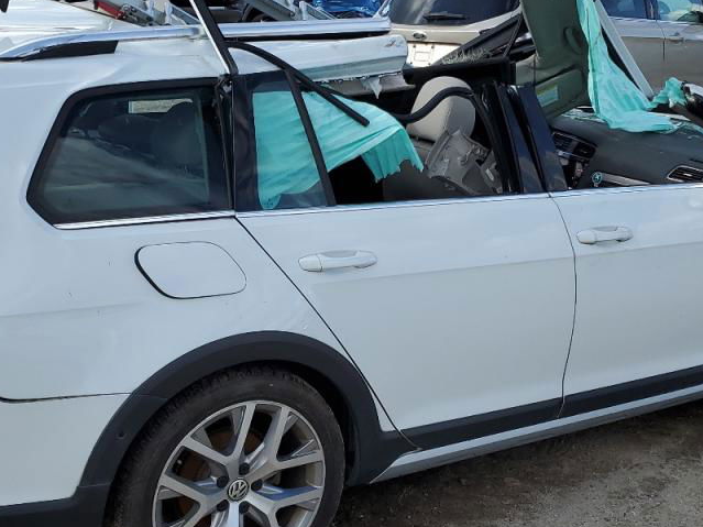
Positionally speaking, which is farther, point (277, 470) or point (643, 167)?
point (643, 167)

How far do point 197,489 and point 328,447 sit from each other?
0.42 m

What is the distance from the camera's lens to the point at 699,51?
10905 mm

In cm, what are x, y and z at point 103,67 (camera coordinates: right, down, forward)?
(-67, -53, 302)

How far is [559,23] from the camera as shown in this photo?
15.0ft

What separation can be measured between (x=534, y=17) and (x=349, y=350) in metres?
1.98

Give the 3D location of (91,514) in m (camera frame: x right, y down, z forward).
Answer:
(-0.70, 0.67, 2.94)

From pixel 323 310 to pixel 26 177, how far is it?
2.97 ft

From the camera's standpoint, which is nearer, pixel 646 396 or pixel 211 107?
pixel 211 107

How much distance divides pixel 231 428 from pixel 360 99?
1.80m

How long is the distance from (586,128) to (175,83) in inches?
90.8

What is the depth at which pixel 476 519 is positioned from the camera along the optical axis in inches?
152

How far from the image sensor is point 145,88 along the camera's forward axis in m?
3.06

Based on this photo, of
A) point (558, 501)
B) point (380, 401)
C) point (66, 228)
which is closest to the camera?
point (66, 228)

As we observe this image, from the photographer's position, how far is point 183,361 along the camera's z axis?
9.65 ft

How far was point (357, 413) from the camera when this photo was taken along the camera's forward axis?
11.0ft

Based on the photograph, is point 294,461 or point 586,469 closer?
point 294,461

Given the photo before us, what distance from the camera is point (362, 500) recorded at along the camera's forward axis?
3.97 metres

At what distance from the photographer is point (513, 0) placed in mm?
9527

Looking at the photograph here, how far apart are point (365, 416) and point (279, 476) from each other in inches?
12.5

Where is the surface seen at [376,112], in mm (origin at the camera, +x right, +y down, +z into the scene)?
(81, -487, 3599)

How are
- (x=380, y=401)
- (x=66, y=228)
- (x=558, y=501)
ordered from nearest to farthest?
(x=66, y=228), (x=380, y=401), (x=558, y=501)

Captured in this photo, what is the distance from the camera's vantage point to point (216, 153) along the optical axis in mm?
3171
